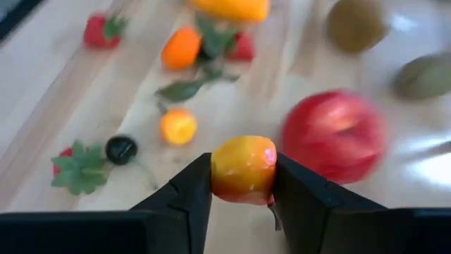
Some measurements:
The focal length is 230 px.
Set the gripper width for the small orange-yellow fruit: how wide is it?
26 millimetres.

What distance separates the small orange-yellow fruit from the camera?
87 millimetres.

